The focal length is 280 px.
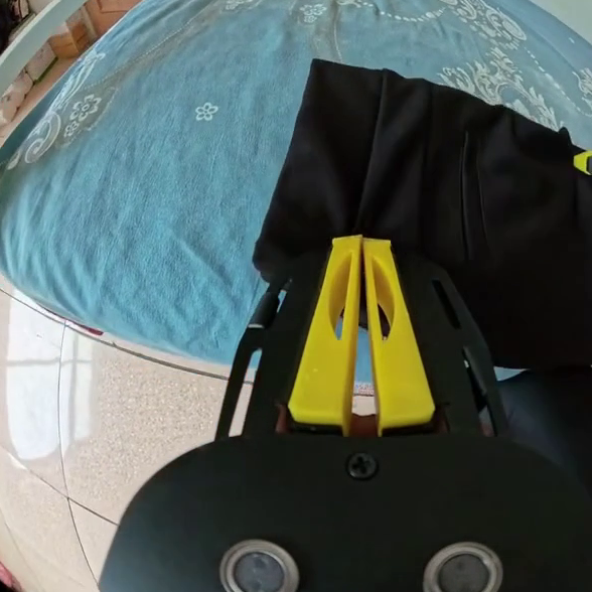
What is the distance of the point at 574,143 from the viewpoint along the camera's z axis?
0.872 feet

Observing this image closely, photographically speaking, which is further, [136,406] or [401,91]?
[136,406]

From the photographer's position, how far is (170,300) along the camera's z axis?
0.229 m

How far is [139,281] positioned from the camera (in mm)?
228

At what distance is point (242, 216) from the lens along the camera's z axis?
234 millimetres

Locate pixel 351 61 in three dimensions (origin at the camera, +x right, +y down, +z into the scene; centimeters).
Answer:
(5.4, -28.2, 26.6)

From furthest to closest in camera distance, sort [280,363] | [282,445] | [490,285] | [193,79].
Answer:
1. [193,79]
2. [490,285]
3. [280,363]
4. [282,445]

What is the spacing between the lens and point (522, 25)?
307mm

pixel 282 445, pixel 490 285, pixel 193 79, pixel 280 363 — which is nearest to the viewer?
pixel 282 445

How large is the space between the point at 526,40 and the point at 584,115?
0.712 feet

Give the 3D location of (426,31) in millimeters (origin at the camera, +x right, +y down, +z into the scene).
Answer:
(180, -409, 283)

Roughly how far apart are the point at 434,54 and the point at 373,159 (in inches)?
10.87

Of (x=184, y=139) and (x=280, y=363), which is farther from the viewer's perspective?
(x=184, y=139)

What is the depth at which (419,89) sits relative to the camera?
0.202m

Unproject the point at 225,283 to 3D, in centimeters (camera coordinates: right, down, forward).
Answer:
(-5.7, -0.9, 22.8)

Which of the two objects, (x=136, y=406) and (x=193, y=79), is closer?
(x=193, y=79)

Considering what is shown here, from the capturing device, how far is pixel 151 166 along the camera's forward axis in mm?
239

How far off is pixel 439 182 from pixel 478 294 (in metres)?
0.102

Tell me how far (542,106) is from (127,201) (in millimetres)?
595

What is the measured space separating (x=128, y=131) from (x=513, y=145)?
0.412 m

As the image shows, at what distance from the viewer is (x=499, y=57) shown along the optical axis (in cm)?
28.4

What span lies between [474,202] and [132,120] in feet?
1.172

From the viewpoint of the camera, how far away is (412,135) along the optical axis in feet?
0.657
